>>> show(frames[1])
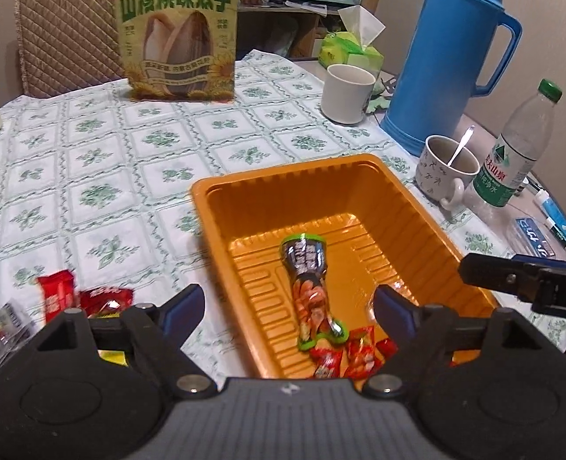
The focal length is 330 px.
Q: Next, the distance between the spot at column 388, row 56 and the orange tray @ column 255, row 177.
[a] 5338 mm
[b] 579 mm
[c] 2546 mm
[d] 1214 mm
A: d
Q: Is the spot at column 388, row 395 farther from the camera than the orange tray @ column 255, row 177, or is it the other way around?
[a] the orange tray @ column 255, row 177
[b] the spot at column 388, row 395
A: a
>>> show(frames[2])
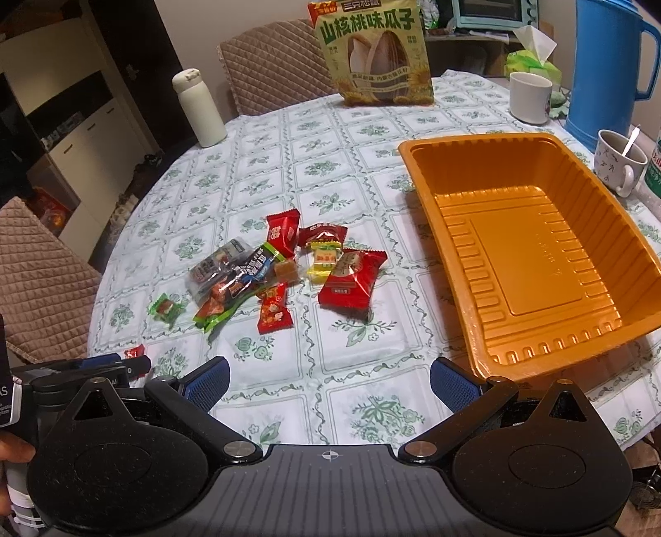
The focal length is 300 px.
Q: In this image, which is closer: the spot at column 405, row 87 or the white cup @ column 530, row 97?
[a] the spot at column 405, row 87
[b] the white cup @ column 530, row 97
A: b
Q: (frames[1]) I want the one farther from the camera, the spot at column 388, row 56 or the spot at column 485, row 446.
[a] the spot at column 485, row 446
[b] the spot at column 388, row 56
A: b
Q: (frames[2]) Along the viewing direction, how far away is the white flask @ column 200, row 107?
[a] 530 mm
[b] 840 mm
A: a
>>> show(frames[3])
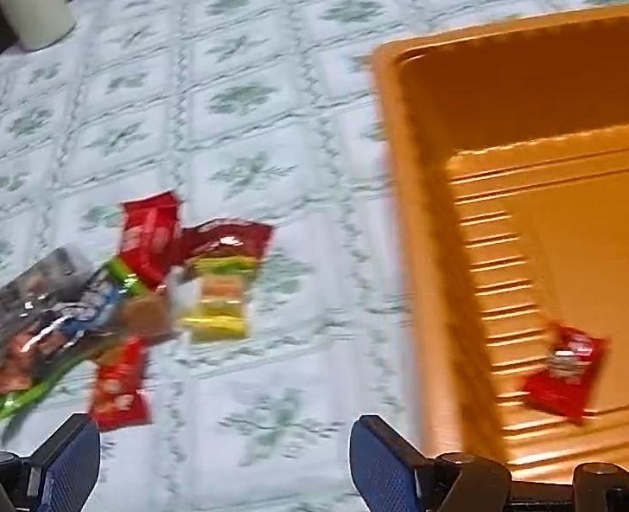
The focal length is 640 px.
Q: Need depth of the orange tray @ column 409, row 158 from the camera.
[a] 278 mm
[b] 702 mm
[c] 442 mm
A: a
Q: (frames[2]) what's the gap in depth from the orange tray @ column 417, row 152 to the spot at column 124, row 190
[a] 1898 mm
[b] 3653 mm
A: a
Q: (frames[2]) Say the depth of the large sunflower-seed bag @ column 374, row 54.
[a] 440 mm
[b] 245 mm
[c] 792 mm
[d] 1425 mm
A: a
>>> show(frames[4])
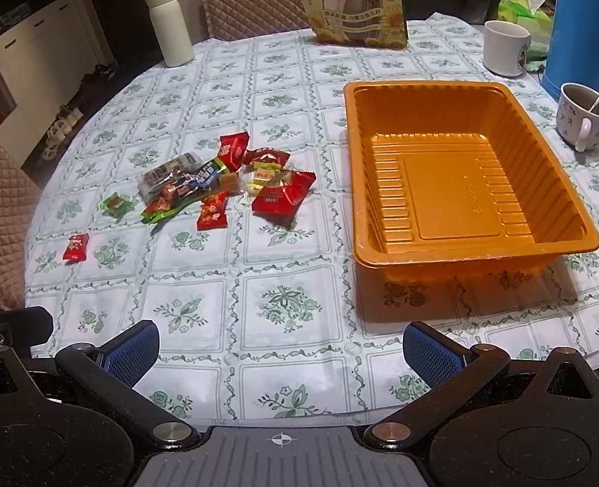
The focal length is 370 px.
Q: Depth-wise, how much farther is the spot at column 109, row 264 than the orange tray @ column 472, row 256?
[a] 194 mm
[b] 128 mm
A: b
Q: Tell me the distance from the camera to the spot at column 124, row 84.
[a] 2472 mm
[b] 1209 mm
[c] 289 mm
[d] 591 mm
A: a
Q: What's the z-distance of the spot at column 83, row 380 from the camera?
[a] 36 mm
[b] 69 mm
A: b
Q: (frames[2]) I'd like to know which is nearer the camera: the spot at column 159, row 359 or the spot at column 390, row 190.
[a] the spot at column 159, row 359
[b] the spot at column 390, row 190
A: a
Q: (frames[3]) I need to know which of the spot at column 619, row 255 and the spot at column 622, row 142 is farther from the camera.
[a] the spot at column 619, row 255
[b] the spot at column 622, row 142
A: b
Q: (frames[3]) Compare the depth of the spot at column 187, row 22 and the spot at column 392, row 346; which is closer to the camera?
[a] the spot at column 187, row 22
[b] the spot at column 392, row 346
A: b
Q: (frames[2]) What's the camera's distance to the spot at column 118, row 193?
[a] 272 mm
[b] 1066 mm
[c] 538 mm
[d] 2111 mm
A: d
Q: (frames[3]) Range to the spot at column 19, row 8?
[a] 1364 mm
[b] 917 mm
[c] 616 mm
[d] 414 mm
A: c
